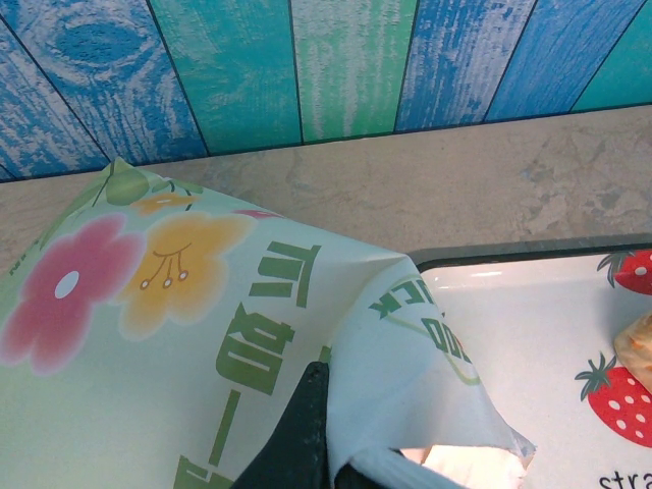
The point at (634, 233) has a depth from the camera of 34cm.
The point at (70, 134) lies at a distance from the point at (622, 252) of about 48cm.
From the lens, the point at (530, 389) is about 28cm away.
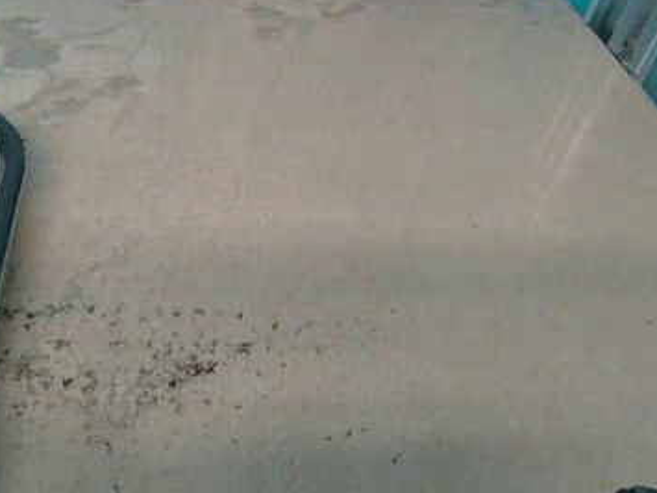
The point at (8, 63) has a depth from the camera of 31cm.
The point at (550, 423) lies at a distance from the point at (228, 445) of about 10cm.
From the lens, the point at (228, 445) is about 20cm away.
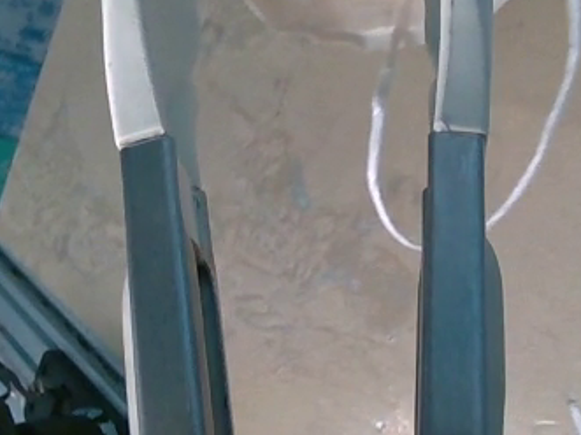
The point at (529, 311) has a depth from the camera of 33cm.
The point at (165, 32) lies at a distance from the point at (83, 186) of about 50cm.
From the lens, the point at (9, 316) is about 62cm away.
